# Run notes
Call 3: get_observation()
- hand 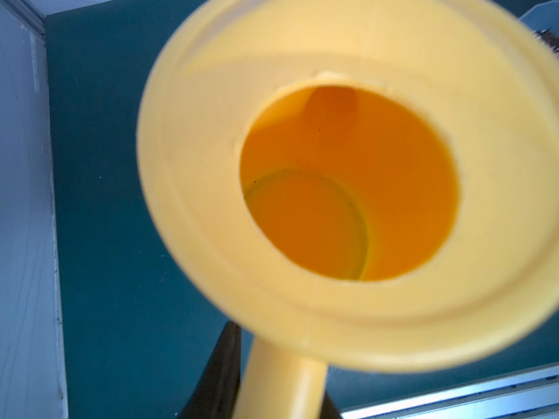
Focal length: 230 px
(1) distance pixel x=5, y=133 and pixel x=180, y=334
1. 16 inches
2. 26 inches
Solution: 1
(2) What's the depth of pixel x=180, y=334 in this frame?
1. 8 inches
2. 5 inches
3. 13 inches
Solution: 3
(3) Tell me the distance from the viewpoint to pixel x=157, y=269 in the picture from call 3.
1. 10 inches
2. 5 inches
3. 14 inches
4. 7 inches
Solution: 3
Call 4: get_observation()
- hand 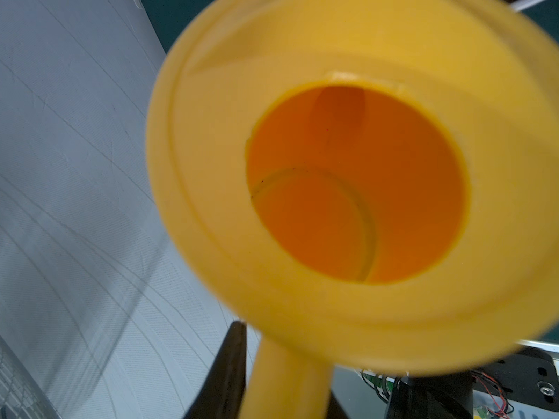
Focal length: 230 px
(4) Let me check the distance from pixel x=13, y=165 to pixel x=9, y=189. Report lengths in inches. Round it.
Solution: 1 inch
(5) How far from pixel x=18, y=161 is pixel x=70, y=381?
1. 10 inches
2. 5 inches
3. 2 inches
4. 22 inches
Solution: 1
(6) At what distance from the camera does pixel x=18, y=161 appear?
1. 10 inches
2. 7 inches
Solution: 1
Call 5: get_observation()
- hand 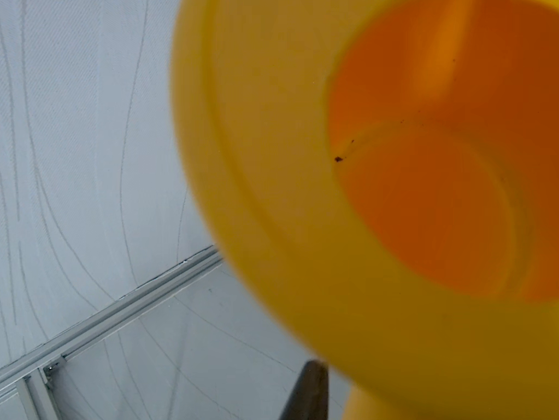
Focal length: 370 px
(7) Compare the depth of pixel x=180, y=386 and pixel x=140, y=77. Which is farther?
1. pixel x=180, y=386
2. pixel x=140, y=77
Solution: 1
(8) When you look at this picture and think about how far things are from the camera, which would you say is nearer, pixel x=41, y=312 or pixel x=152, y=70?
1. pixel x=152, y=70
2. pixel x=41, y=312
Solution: 1
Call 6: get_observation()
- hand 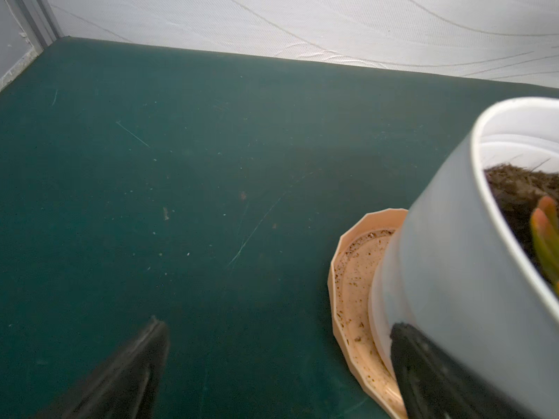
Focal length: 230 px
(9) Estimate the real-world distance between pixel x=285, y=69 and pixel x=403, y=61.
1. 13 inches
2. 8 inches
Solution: 2
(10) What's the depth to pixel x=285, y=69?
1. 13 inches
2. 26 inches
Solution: 1
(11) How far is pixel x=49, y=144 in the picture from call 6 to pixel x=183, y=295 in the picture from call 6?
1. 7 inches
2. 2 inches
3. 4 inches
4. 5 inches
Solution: 1
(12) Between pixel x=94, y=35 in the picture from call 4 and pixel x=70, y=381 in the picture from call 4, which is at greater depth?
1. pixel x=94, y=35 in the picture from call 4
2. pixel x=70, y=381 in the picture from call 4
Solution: 1
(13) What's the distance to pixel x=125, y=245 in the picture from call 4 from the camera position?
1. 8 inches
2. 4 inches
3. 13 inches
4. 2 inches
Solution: 3
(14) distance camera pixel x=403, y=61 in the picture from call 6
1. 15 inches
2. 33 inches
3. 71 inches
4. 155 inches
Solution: 1
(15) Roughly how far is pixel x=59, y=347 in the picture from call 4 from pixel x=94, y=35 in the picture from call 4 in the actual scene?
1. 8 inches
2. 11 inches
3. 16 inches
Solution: 3
